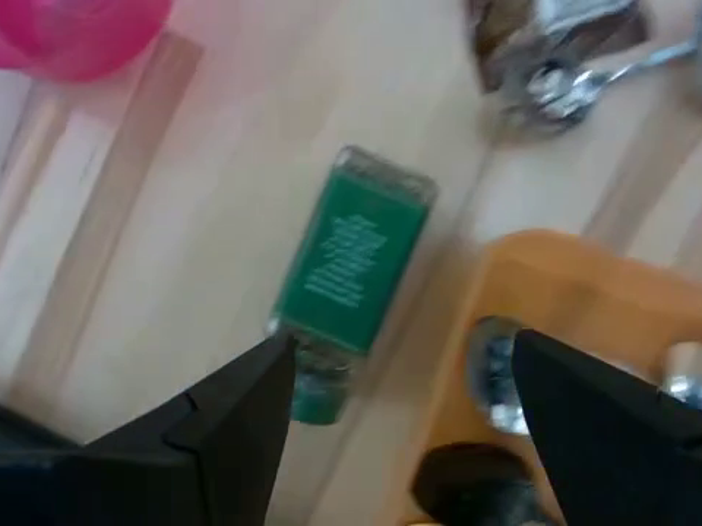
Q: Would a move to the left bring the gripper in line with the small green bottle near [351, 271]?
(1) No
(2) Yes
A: 2
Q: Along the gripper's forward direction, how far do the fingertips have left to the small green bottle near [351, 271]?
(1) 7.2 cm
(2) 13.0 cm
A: 1
